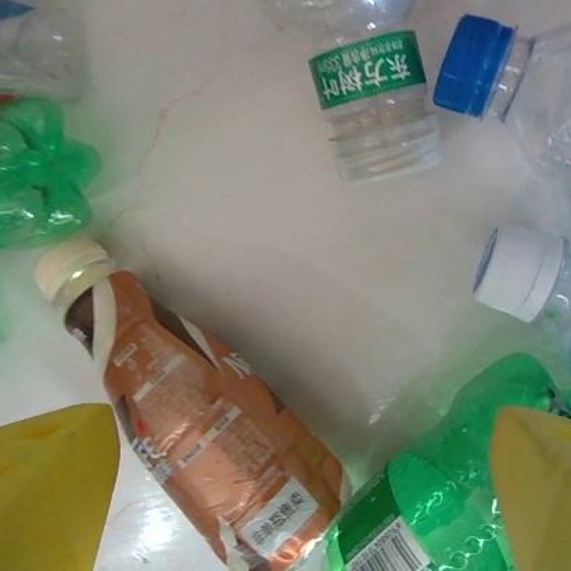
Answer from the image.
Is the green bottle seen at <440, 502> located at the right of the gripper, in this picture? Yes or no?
Yes
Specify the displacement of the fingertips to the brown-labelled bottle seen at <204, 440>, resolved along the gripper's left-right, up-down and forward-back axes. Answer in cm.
3.7 cm left, 8.6 cm down and 7.8 cm forward.
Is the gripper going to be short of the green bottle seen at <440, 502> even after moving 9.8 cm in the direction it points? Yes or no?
No
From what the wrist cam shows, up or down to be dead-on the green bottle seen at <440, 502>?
Move down in the image.
